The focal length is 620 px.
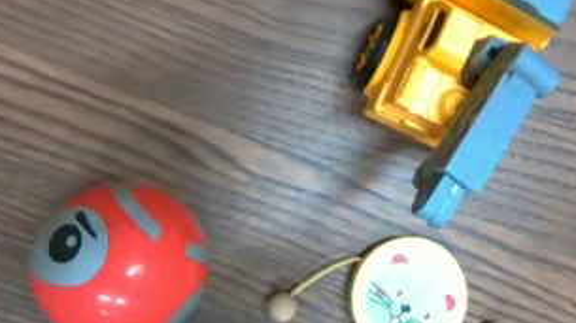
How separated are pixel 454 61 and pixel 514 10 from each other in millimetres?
28

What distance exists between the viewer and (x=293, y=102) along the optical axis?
0.868 feet

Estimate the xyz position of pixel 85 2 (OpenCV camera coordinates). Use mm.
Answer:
(-81, -64, 260)

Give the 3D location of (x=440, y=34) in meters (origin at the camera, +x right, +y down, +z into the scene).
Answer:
(0.054, -0.045, 0.212)

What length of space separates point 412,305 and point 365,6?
0.13 meters

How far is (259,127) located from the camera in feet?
0.86

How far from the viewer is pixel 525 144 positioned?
0.888 feet

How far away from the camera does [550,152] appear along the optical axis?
0.27m

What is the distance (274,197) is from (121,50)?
87 mm

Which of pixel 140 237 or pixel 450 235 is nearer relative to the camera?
pixel 140 237

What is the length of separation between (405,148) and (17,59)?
6.41 inches

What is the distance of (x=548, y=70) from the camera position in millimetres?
190

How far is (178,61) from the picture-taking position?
26.2 cm

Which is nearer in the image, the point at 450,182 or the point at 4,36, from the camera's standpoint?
the point at 450,182

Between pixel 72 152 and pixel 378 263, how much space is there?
0.438 feet

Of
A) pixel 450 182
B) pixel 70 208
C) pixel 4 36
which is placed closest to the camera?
pixel 450 182

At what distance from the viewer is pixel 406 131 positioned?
23.0cm

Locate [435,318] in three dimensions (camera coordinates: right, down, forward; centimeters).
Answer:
(6.4, 6.8, 25.8)

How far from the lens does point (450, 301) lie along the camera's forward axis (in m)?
0.26

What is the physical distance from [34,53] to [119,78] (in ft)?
0.11

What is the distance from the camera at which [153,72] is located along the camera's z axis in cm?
26.1

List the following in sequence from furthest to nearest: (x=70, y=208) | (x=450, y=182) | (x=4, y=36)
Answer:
(x=4, y=36) → (x=70, y=208) → (x=450, y=182)

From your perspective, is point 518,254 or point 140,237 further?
point 518,254
